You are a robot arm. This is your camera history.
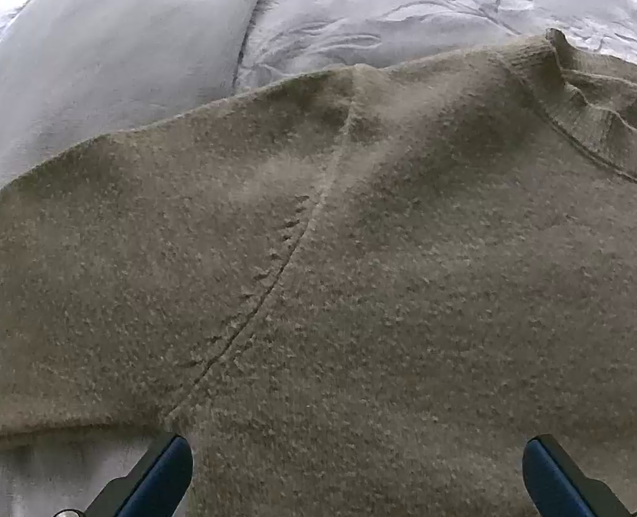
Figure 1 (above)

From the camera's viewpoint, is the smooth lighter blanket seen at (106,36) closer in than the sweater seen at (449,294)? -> No.
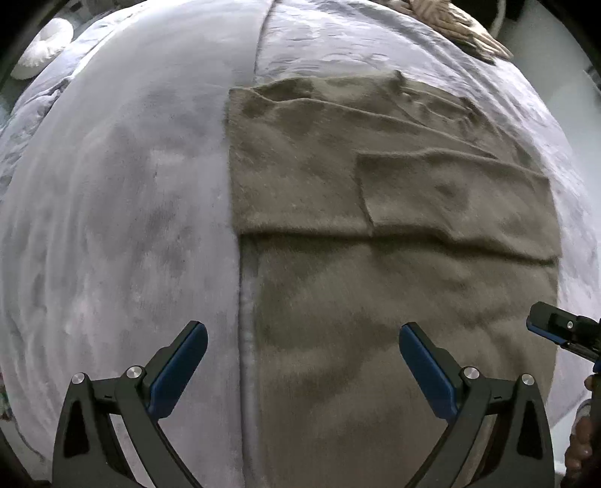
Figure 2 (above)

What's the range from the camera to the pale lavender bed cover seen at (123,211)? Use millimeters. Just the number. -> 169
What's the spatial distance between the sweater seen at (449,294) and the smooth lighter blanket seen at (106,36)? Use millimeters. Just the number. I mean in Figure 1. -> 295
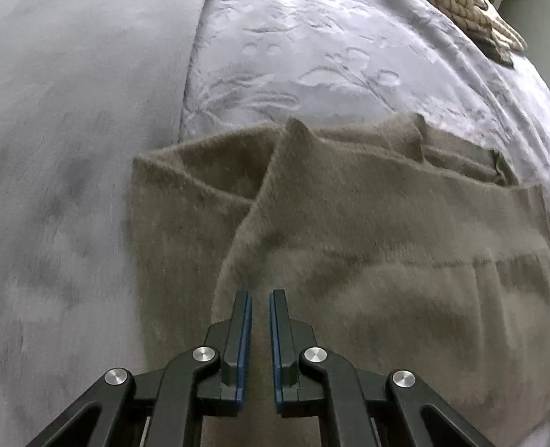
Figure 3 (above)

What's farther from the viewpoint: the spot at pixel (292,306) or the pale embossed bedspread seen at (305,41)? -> pale embossed bedspread seen at (305,41)
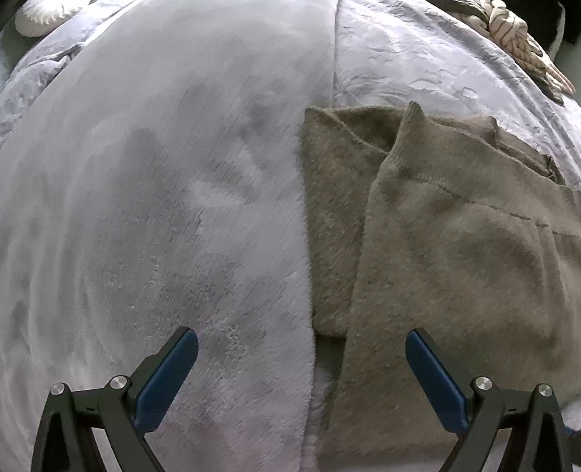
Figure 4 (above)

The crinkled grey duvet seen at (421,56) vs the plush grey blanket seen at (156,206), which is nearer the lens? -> plush grey blanket
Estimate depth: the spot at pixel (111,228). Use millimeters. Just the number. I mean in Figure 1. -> 162
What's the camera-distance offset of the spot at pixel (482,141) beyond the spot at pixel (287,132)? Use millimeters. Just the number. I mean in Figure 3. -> 61
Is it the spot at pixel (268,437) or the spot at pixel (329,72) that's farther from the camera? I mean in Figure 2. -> spot at pixel (329,72)
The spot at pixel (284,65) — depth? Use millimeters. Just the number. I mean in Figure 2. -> 230
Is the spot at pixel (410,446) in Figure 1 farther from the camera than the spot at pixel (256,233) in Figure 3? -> No.
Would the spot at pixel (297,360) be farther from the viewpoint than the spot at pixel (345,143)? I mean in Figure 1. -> No.
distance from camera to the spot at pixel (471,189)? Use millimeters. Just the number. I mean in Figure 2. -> 194
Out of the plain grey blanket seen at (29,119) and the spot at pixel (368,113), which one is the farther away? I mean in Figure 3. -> spot at pixel (368,113)
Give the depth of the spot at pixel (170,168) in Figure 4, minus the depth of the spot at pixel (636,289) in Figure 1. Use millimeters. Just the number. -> 41
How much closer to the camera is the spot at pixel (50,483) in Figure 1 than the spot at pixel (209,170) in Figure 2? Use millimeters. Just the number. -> 56
